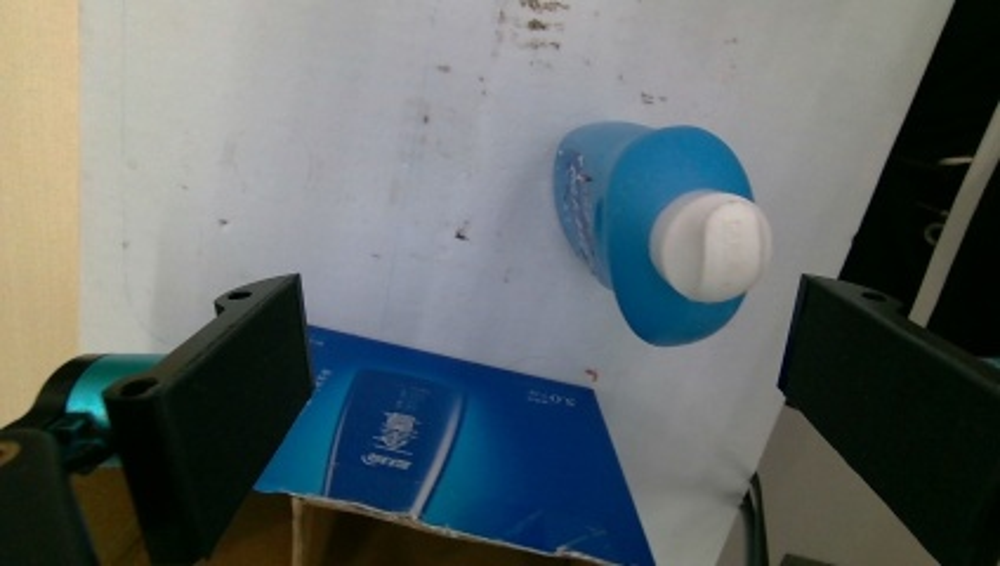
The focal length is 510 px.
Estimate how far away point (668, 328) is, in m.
0.188
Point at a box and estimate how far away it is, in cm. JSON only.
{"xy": [442, 444], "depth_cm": 25.8}
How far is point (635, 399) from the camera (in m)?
0.372
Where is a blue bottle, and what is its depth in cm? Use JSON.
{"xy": [663, 222], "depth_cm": 15.4}
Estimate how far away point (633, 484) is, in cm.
39.3
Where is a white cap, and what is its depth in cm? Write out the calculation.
Position in the image: (711, 237)
Edge pixels: (671, 203), (753, 285)
Size in the image = √((753 - 671)² + (285 - 203)²) = 116 px
Actual size ≈ 3.3 cm
Distance = focal length · actual size / size in the image = 510 · 3.3 / 116 = 14.5 cm
